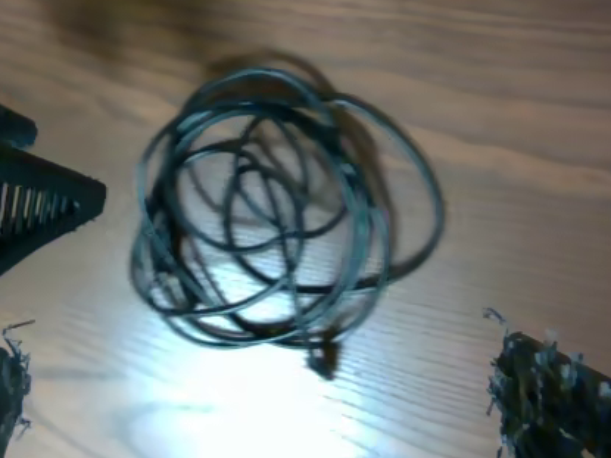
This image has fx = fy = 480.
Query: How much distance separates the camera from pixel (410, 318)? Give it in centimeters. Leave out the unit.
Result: 29.6
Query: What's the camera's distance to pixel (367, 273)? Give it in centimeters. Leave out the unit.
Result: 29.5
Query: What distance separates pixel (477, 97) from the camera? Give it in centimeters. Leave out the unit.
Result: 26.9
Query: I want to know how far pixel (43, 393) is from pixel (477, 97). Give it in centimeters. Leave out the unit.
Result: 36.2
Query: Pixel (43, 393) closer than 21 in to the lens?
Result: yes
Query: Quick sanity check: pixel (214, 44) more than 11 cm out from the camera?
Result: yes
